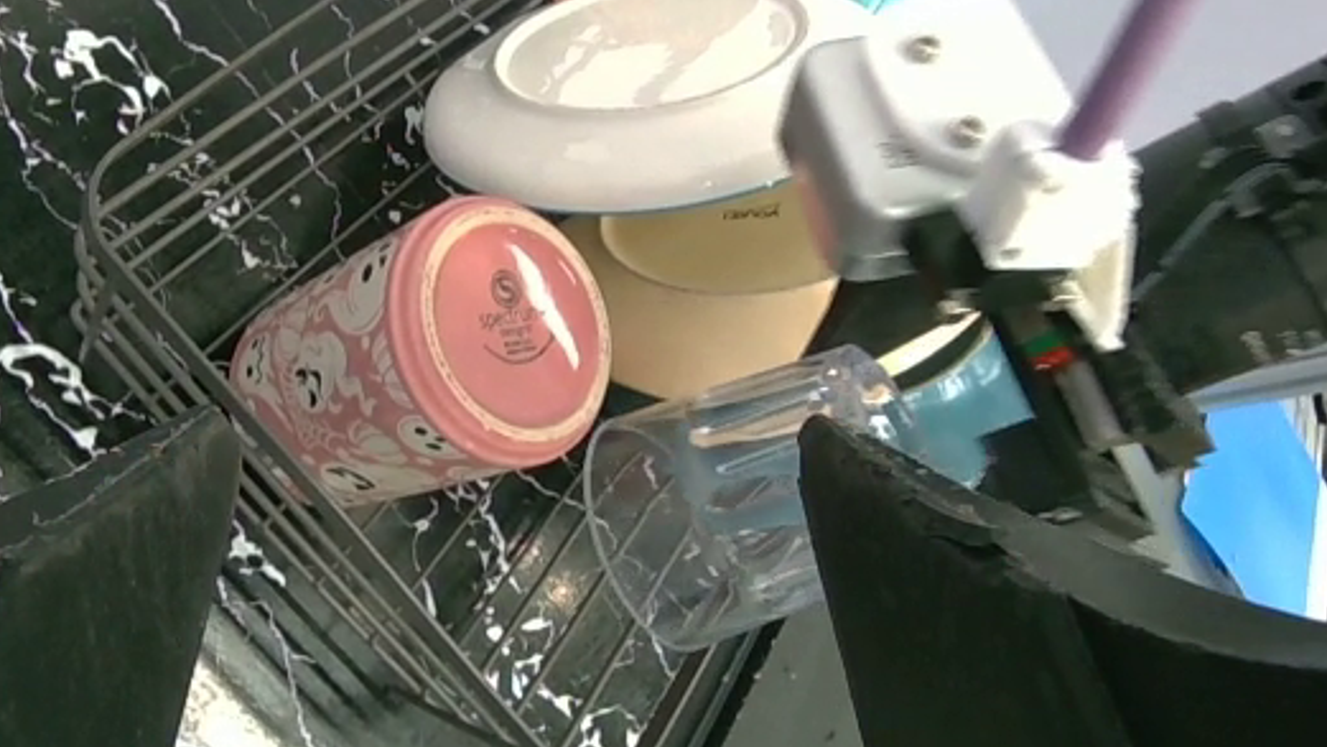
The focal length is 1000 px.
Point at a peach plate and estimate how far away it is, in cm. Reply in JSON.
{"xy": [696, 325], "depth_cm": 38.2}
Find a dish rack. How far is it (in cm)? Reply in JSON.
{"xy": [166, 166], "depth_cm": 39.4}
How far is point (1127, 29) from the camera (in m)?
0.14
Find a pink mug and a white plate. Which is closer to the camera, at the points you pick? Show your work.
Pink mug: pixel (434, 342), depth ≈ 28.5 cm
White plate: pixel (615, 95), depth ≈ 39.6 cm
Comparison: 28.5 < 39.6
Closer: pink mug
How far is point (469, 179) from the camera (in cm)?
39.0
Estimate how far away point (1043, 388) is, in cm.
19.8
